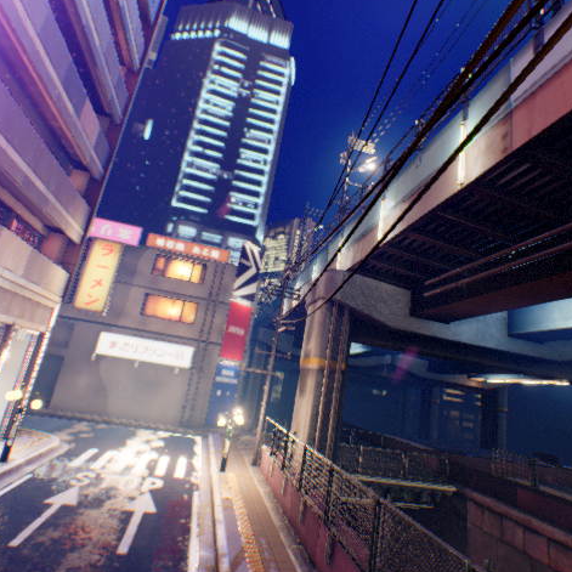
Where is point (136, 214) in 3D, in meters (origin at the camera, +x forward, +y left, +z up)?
(57.12, 21.55, 10.52)

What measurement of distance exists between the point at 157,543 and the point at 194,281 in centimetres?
2147

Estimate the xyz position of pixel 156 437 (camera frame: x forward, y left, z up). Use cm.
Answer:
(2226, 717, -838)

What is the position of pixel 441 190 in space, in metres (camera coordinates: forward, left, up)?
(10.91, -4.49, 2.78)

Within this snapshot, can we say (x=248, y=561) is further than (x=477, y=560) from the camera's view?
No

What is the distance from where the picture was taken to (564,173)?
8.44 meters

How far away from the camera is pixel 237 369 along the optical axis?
3013cm

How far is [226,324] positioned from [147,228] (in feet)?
111

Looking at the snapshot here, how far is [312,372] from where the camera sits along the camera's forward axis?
1790 cm

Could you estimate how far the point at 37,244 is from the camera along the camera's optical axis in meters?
17.6

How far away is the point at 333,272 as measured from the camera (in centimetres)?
1825

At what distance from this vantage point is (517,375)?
3908 centimetres

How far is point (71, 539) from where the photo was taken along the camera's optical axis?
8.90 meters

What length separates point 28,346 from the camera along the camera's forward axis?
55.1 ft

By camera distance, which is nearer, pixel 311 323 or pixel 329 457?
pixel 329 457

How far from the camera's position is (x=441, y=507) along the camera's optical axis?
69.1 feet

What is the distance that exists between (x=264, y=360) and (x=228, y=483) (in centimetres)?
2883

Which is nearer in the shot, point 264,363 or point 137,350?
point 137,350

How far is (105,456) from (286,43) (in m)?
73.1

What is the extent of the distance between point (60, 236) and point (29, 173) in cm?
617

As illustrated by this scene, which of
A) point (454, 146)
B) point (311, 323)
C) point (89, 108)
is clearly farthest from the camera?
point (311, 323)

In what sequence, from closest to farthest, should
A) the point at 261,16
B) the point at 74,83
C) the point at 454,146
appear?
1. the point at 454,146
2. the point at 74,83
3. the point at 261,16

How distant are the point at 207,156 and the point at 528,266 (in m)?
56.9
